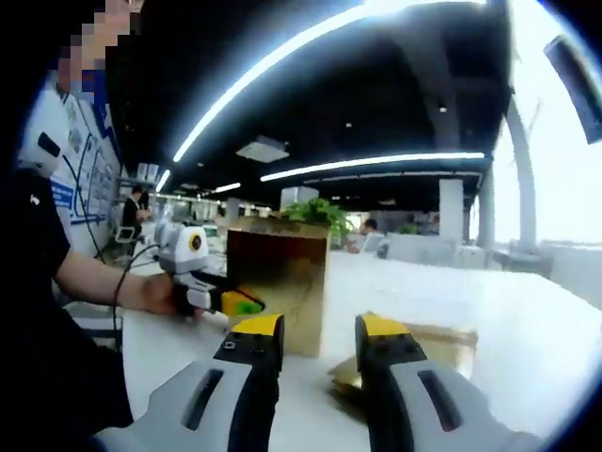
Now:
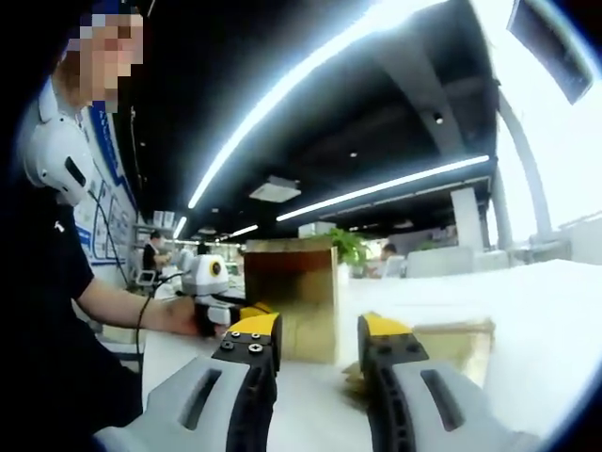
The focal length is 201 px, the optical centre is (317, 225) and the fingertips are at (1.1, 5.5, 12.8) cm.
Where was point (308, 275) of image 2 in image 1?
[298, 262]
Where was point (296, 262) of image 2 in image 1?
[286, 247]
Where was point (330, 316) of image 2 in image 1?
[318, 309]
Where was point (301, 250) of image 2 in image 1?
[293, 234]
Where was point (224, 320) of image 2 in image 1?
[204, 305]
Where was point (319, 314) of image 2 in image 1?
[306, 304]
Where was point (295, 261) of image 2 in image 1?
[285, 246]
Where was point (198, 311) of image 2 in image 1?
[177, 291]
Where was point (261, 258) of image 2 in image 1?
[247, 238]
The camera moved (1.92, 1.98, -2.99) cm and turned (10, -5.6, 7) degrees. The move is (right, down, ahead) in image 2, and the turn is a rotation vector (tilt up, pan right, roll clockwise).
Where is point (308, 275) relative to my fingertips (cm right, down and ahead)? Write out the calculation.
In image 1: (298, 262)
Lens distortion: small
With the camera's turn undone = (298, 262) rotated by (-10, 5.6, -7) degrees = (324, 301)
Disparity in y = 301 - 275 = 26 px
Pixels from centre = 301 - 225 = 76 px
Depth = (focal length · move down - pixels from centre · move ahead) / disparity = (201 · 1.98 - 76 · (-2.99)) / 26 = (397.98 - (-227.24)) / 26 = 625.22 / 26 = 24.0 cm
Right of the camera = (x - centre x) · depth / focal length = (308 - 317) · 24.0 / 201 = -1.1 cm
Down from the camera = (y - centre y) · depth / focal length = (275 - 225) · 24.0 / 201 = 6.0 cm
Offset = (right, down, depth) - fingertips = (-1.1, 6.0, 24.0) - (1.1, 5.5, 12.8) = (-2.2, 0.5, 11.2) cm
Is that point where the fingertips would close? no
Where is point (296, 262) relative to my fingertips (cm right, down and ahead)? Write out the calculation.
In image 1: (286, 247)
Lens distortion: small
With the camera's turn undone = (286, 247) rotated by (-10, 5.6, -7) degrees = (310, 286)
Disparity in y = 286 - 262 = 24 px
Pixels from centre = 286 - 225 = 61 px
Depth = (focal length · move down - pixels from centre · move ahead) / disparity = (201 · 1.98 - 61 · (-2.99)) / 24 = (397.98 - (-182.39)) / 24 = 580.37 / 24 = 24.2 cm
Right of the camera = (x - centre x) · depth / focal length = (296 - 317) · 24.2 / 201 = -2.5 cm
Down from the camera = (y - centre y) · depth / focal length = (262 - 225) · 24.2 / 201 = 4.5 cm
Offset = (right, down, depth) - fingertips = (-2.5, 4.5, 24.2) - (1.1, 5.5, 12.8) = (-3.6, -1.0, 11.4) cm
Is that point where the fingertips would close? no
